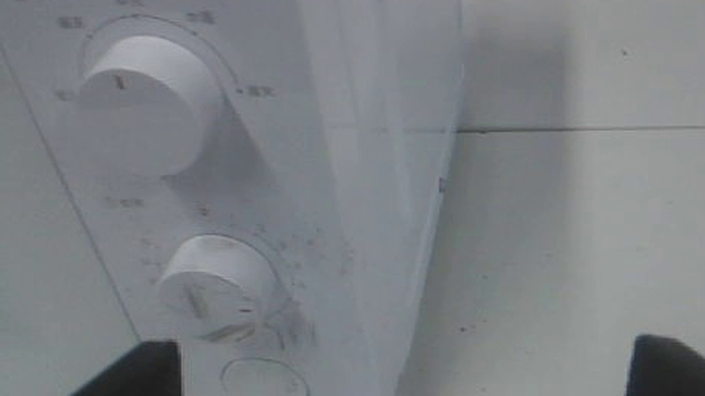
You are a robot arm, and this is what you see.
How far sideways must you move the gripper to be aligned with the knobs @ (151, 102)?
left: 2.6 inches
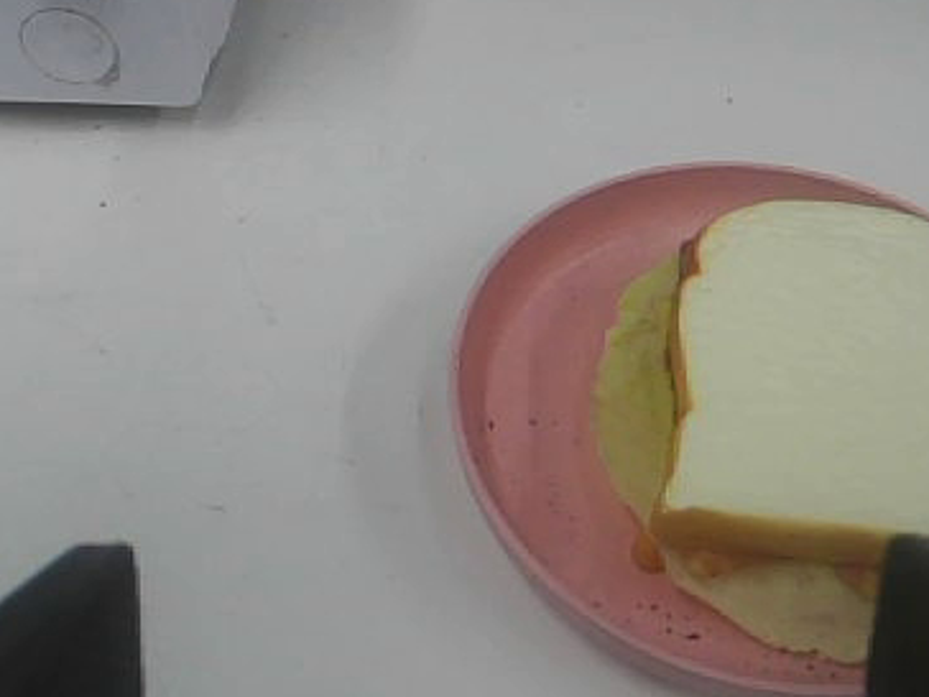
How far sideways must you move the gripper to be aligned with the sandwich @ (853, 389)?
right: 4.3 inches
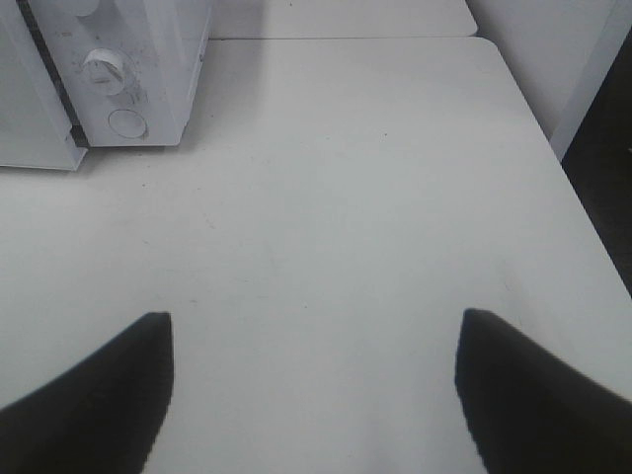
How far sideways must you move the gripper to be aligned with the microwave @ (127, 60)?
left: 6.3 inches
